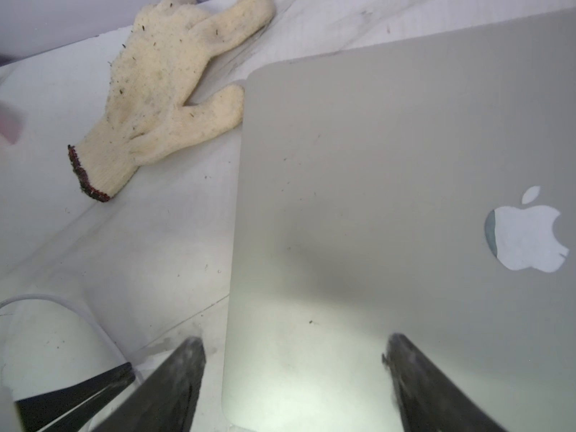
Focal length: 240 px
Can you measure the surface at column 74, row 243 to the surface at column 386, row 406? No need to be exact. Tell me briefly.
About 27cm.
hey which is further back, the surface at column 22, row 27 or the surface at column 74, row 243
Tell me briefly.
Probably the surface at column 22, row 27.
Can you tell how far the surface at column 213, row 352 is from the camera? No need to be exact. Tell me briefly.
About 17cm.
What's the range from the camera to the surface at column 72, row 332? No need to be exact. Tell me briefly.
21cm from the camera.
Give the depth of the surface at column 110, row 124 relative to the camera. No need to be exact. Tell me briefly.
Estimated at 22cm.
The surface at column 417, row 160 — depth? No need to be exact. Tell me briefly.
About 13cm from the camera.
